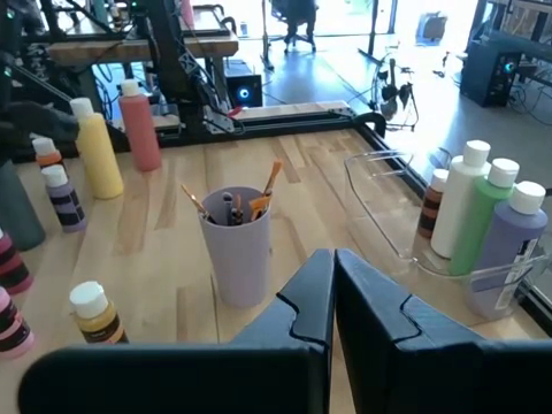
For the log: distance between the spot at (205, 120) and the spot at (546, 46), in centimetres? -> roughly 313.8 cm
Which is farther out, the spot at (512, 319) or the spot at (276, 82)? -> the spot at (276, 82)
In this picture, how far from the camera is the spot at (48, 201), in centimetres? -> roughly 64.7 cm
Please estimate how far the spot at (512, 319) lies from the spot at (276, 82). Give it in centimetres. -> roughly 347.5 cm
